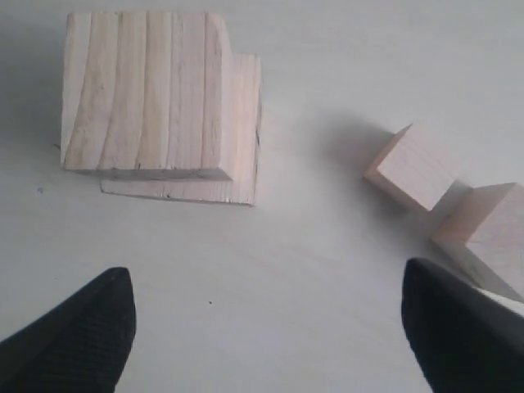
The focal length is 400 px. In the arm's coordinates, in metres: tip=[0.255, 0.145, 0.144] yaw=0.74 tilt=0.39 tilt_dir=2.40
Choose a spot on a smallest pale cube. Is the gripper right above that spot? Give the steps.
Smallest pale cube: pixel (413, 169)
Spot straight below the gripper: (266, 234)
Error right in the picture ≈ 0.089 m
Error up in the picture ≈ 0.045 m
Picture right, in the arm's axes = (cos(yaw), sin(yaw)) = (cos(0.74), sin(0.74)) = (0.738, 0.674)
Picture up, in the arm's axes = (-sin(yaw), cos(yaw)) = (-0.674, 0.738)
Move = error right * picture right + error up * picture up = 0.089 * (0.738, 0.674) + 0.045 * (-0.674, 0.738) = (0.035, 0.093) m
Target = tip + move = (0.255, 0.145) + (0.035, 0.093) = (0.290, 0.238) m
Distance to move = sqrt(0.035^2 + 0.093^2) = 0.099 m
Lined up (within 0.02 m)? 0.099 >= 0.02, so no
